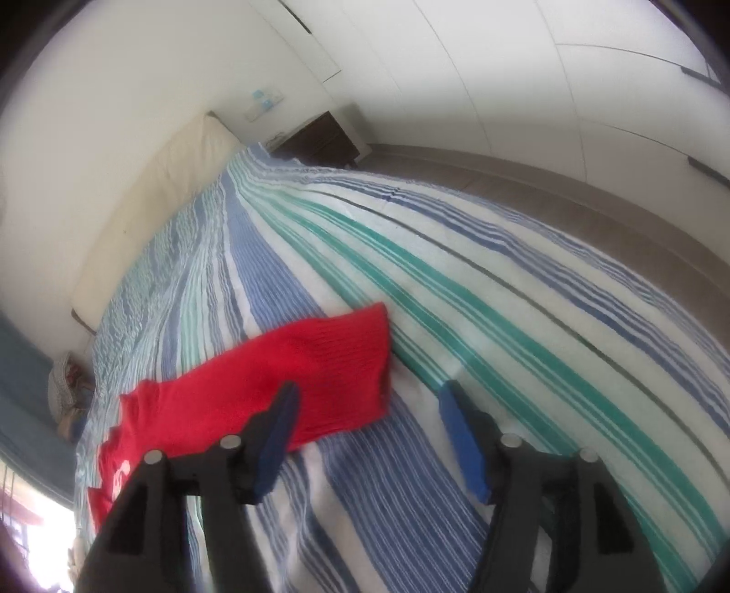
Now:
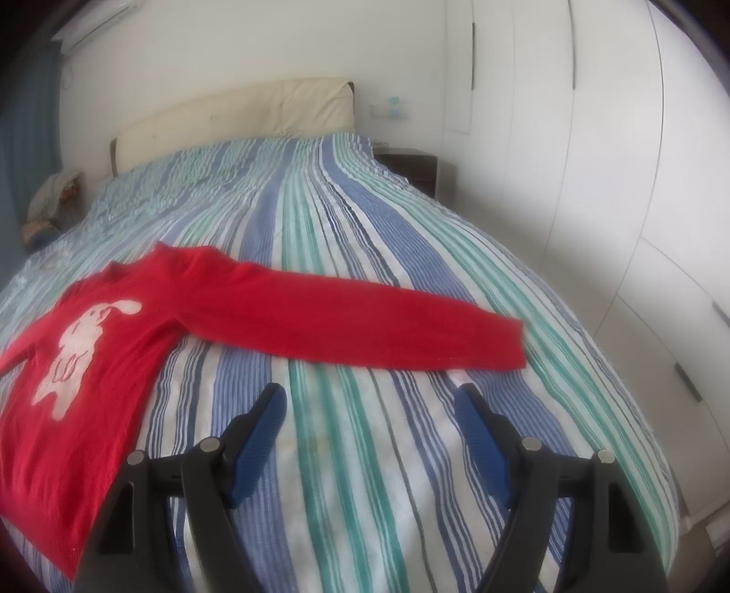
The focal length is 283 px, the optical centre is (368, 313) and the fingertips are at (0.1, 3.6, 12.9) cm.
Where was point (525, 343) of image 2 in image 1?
[400, 339]
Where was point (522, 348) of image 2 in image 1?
[394, 351]
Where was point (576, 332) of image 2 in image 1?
[492, 250]
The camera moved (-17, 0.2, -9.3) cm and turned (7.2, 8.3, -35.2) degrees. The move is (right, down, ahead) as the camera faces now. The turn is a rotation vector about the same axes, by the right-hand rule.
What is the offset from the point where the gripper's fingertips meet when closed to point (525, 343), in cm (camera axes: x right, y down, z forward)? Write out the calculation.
Same point in image 1: (400, 339)
Lens distortion: too large to triangulate
Depth by eye ≈ 23.6 cm
Right of the camera ≈ 14.8 cm
Down from the camera ≈ 2.8 cm
From the fingertips = (right, down, depth) - fingertips = (14.8, 2.8, 23.6) - (0.1, 3.6, 12.9) = (14.7, -0.8, 10.7) cm
Would closing now pinch that exact spot? no
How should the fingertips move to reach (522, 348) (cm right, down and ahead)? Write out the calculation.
Same point in image 1: (394, 351)
Lens distortion: too large to triangulate
Depth by eye ≈ 23.0 cm
Right of the camera ≈ 14.1 cm
Down from the camera ≈ 3.2 cm
From the fingertips = (right, down, depth) - fingertips = (14.1, 3.2, 23.0) - (0.1, 3.6, 12.9) = (14.0, -0.4, 10.1) cm
Would closing now pinch that exact spot? no
